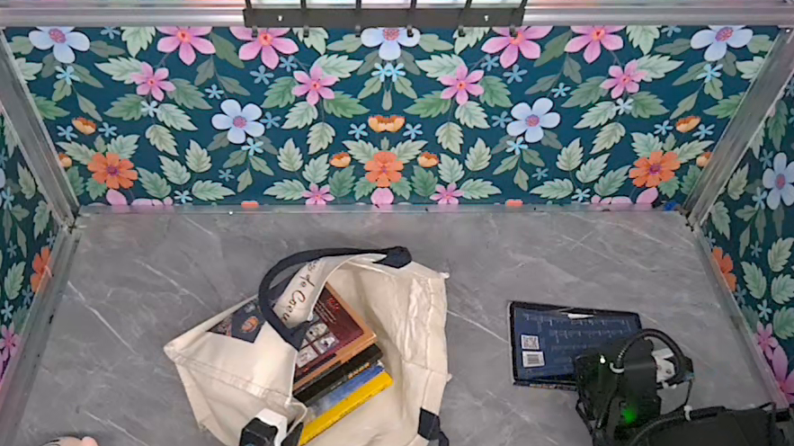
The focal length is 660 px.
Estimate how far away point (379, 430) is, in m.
0.915
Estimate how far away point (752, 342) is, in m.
1.103
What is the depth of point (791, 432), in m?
0.548
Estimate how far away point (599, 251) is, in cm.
117.2
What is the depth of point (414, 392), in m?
0.892
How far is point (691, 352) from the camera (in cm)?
103.4
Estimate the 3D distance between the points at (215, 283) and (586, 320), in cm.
61.2
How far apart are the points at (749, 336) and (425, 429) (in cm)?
62.9
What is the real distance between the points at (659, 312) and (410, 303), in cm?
46.8
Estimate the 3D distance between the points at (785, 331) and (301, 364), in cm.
76.9
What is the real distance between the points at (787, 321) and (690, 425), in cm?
54.3
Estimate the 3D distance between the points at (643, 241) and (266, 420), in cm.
82.4
